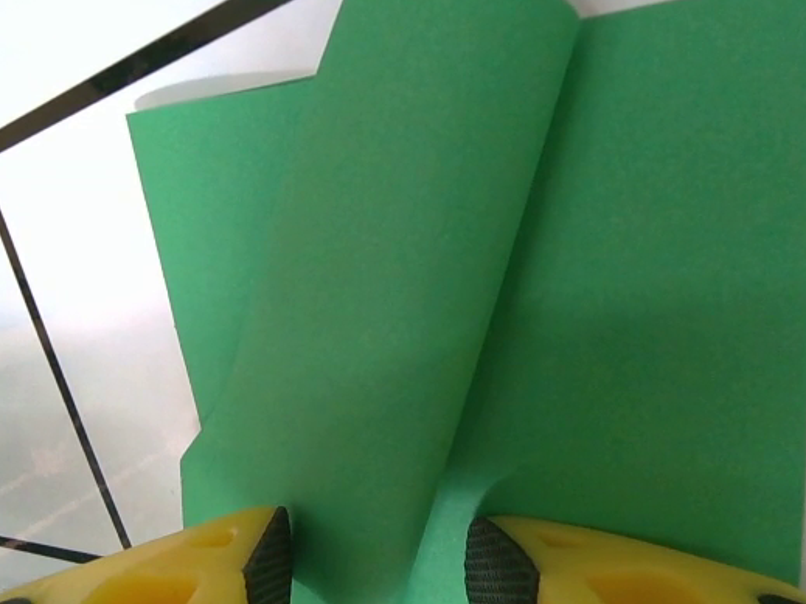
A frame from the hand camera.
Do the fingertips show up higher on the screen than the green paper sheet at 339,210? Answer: no
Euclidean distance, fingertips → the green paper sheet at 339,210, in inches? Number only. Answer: 2.0
